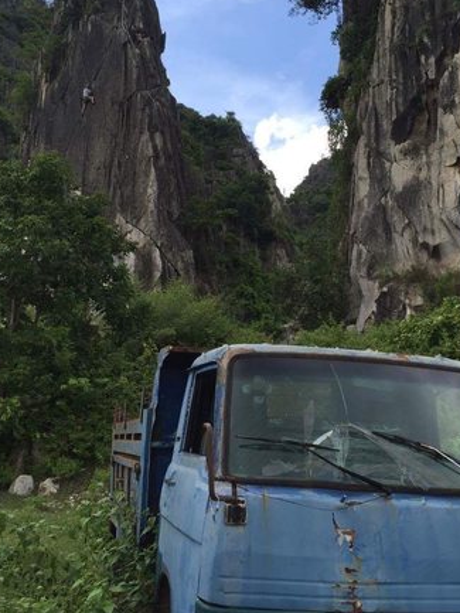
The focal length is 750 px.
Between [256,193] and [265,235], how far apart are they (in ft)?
9.40

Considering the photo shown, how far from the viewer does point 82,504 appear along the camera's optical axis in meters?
6.09

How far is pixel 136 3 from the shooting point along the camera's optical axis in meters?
42.4

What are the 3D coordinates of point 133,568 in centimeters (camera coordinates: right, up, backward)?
(-58, -158, -461)

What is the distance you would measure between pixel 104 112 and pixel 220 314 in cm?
1868

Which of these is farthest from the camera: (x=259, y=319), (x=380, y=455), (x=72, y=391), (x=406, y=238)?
(x=259, y=319)

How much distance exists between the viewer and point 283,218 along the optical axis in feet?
175

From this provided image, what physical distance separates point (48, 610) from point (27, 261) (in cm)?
1115

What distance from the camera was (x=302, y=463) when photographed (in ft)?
10.7

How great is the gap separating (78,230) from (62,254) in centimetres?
95

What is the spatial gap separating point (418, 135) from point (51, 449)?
20.1m

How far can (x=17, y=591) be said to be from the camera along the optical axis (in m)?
5.03

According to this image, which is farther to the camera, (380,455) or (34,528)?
(34,528)

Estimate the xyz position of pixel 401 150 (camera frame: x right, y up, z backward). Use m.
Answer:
(6.69, 6.08, -28.84)

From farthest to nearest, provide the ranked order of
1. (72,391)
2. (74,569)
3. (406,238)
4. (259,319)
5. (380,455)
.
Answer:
(259,319) → (406,238) → (72,391) → (74,569) → (380,455)

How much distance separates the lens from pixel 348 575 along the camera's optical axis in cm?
287

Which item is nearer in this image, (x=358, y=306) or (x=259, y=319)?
(x=358, y=306)

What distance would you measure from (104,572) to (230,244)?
41121 millimetres

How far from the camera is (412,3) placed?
29.2m

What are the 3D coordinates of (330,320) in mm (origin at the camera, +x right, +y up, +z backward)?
(3695, -516, -27431)

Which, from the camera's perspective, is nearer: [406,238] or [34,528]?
[34,528]

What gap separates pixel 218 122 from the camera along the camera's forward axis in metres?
56.5

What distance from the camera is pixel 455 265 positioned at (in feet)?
85.3
